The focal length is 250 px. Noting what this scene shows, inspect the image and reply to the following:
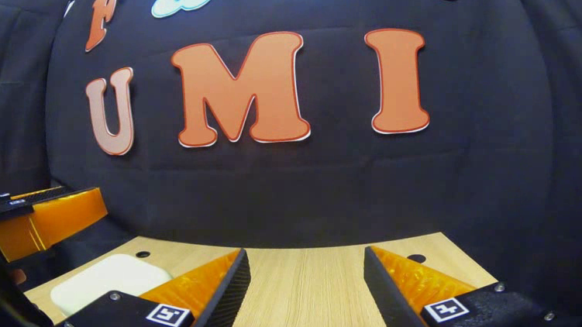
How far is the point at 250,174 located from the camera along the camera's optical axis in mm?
605

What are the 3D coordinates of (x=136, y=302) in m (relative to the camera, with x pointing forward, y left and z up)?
(0.070, 0.062, -0.066)

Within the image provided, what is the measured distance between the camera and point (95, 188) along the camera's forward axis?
637 millimetres

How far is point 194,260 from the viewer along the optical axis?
1.996ft

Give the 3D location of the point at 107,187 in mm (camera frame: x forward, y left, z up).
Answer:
(649, 601, -106)

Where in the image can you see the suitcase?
[109,280]

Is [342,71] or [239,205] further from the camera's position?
[239,205]

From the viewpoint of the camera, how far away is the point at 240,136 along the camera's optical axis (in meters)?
0.58

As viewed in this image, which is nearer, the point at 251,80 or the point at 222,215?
the point at 251,80

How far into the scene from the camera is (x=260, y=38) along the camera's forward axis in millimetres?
536

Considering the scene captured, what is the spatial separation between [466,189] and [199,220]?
0.76 m

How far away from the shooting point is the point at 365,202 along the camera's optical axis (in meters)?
0.60

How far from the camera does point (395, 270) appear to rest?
4.39 inches

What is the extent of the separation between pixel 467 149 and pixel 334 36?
48.6 centimetres

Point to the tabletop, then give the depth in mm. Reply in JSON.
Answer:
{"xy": [304, 322], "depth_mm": 363}

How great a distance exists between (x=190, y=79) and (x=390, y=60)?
19.98 inches

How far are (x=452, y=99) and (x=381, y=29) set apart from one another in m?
0.28

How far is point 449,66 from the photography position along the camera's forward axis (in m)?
0.51
